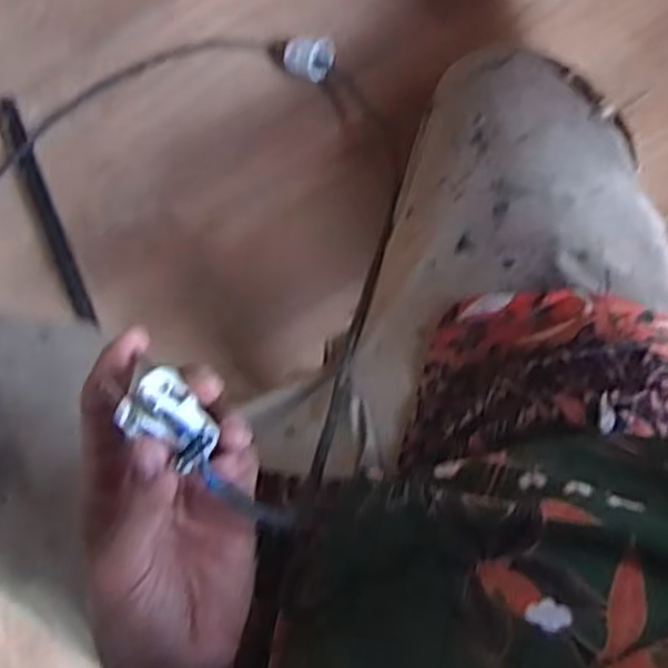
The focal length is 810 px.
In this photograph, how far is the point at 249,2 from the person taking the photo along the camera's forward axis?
79.4cm

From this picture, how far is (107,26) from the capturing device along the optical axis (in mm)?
818

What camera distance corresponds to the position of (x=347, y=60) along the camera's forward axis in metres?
0.79

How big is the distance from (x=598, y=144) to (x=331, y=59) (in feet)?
0.99

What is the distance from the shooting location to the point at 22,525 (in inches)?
21.24

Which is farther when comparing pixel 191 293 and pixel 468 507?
pixel 191 293

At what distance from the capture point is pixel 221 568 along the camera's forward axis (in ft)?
1.31

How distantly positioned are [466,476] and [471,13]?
0.54 m

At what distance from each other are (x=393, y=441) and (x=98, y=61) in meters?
0.55

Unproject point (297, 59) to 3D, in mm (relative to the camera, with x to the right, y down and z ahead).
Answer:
(-35, -267, 770)

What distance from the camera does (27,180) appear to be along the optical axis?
0.82 meters

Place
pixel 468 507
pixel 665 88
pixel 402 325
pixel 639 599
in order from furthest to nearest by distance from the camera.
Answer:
pixel 665 88 > pixel 402 325 > pixel 468 507 > pixel 639 599

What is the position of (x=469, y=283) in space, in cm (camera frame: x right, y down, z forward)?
(9.1, -3.4, 53.9)

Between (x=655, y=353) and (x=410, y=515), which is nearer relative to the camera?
(x=410, y=515)

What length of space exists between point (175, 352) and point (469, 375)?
39.7cm

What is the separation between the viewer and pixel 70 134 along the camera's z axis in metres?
0.82

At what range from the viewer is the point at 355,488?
1.317 feet

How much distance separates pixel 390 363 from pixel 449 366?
0.04 m

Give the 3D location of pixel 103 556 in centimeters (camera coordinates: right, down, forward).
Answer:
(-9.8, 9.4, 36.1)

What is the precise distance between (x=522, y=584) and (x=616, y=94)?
1.857 feet

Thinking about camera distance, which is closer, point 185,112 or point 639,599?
point 639,599

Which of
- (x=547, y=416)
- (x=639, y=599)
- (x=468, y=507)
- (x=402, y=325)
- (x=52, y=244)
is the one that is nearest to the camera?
(x=639, y=599)

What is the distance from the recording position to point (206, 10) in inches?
31.61
